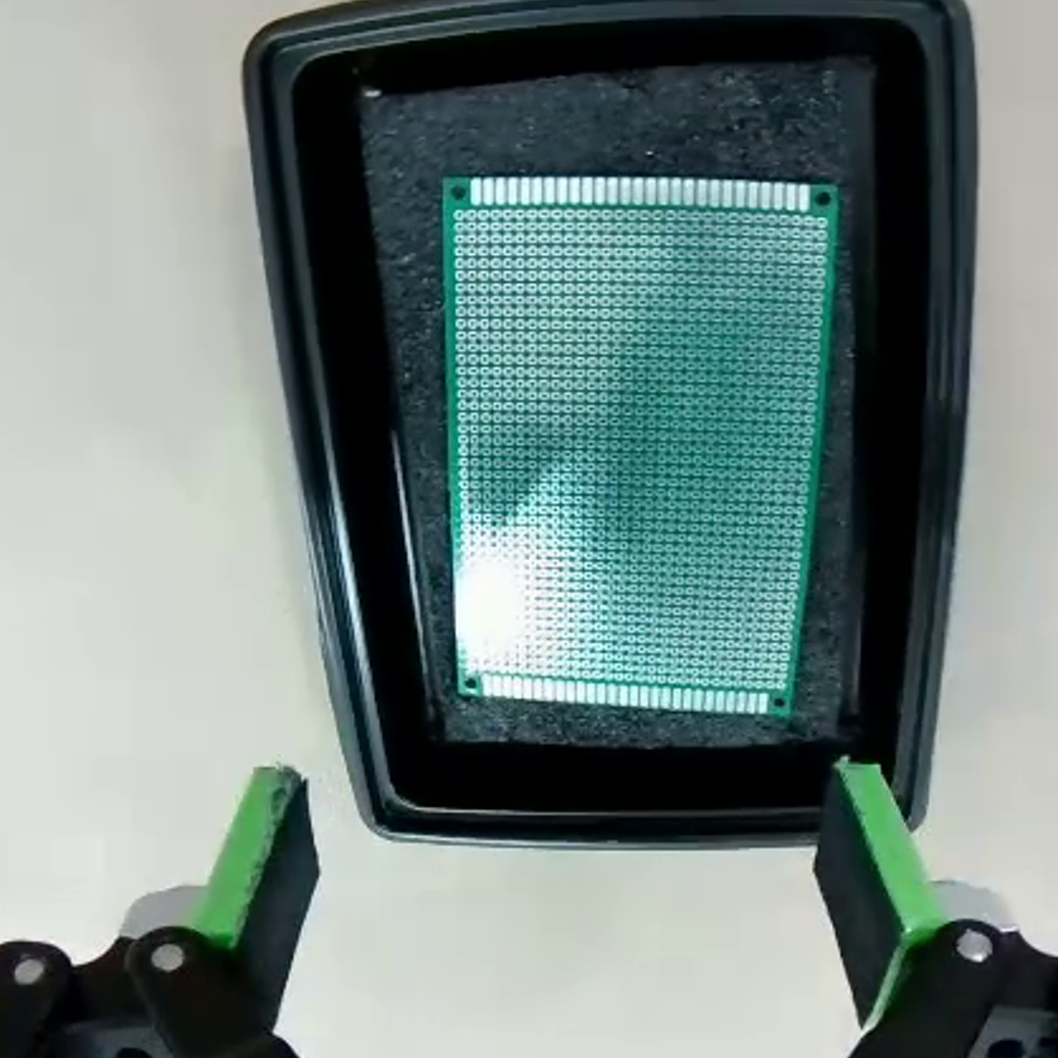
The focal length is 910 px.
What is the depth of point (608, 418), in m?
0.19
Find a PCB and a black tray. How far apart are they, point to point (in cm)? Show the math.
PCB: at (639, 436), depth ≈ 19.1 cm
Black tray: at (304, 411), depth ≈ 18.1 cm
Offset across the image ≈ 6.9 cm
Depth offset = 19.1 − 18.1 = 1.0 cm
Total distance = √(offset across the image² + depth offset²) = √(6.9² + 1.0²) = 7.0 cm
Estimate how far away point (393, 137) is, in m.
0.17
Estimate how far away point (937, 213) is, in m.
0.15
